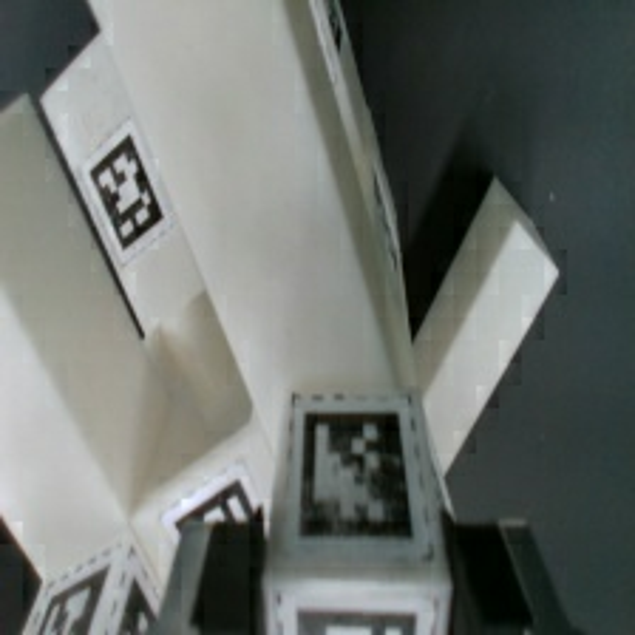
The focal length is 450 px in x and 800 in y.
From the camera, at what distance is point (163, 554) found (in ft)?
0.41

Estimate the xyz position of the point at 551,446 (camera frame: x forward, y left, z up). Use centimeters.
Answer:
(21.8, -11.1, -3.7)

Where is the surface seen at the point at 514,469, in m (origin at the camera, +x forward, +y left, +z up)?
(0.223, -0.096, -0.044)

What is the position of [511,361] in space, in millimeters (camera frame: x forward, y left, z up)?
(208, -88, -13)

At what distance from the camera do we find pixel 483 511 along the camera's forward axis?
0.758ft

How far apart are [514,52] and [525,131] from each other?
0.062 feet

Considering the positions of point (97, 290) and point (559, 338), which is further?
point (559, 338)

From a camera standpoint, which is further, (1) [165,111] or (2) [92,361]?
(2) [92,361]

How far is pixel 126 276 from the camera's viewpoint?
17.9 centimetres

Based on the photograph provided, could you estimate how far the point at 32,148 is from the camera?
0.396ft

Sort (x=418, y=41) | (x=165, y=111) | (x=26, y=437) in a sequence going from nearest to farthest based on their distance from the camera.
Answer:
1. (x=165, y=111)
2. (x=26, y=437)
3. (x=418, y=41)

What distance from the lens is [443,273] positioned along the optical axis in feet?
0.65

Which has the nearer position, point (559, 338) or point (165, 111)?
point (165, 111)

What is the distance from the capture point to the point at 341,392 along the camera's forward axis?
10.3 centimetres

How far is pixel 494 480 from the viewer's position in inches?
8.89

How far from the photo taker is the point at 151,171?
169mm

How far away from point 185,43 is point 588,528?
0.23 m

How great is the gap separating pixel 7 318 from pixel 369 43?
0.13m

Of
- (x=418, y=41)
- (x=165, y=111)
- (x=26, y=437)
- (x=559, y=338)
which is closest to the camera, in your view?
(x=165, y=111)

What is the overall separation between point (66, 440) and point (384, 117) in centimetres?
13.0

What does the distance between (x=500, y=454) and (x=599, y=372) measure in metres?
0.05

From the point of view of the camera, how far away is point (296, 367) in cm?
10.3

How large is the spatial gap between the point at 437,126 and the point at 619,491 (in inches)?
5.60
